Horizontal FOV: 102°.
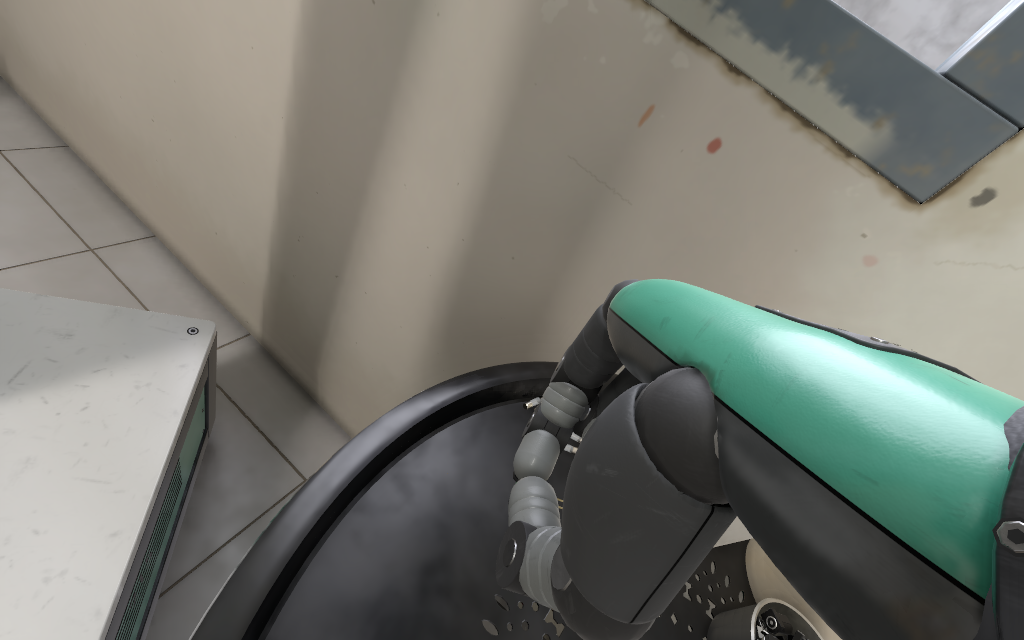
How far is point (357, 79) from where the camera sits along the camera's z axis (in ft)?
1.47

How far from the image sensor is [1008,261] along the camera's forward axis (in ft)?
0.84

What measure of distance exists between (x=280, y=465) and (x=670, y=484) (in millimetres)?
785

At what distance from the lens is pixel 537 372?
12.09 inches

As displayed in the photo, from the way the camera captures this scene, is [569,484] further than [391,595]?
No

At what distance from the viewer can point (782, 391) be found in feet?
0.24

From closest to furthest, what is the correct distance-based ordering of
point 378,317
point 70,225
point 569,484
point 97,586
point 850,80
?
point 569,484, point 850,80, point 97,586, point 378,317, point 70,225

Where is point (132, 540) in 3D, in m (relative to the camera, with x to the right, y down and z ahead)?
(-0.320, 0.186, 0.352)

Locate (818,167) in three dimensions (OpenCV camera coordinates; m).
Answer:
(0.208, -0.103, 0.283)

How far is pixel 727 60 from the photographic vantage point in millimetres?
284

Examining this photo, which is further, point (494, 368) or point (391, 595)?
point (494, 368)

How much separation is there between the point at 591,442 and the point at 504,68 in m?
0.36

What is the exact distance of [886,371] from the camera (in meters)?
0.07

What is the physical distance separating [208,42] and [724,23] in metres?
0.62

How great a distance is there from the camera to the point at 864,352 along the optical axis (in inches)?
2.97

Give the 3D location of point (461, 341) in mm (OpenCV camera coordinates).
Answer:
(-64, 27, 532)

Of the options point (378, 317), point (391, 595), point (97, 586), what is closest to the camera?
point (391, 595)

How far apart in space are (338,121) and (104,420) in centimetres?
38.5

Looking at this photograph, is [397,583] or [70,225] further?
[70,225]

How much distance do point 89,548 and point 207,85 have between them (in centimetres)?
57.2

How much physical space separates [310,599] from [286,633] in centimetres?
1.3

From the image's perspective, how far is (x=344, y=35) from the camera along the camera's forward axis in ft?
1.42

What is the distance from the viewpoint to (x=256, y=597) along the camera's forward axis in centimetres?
15.8
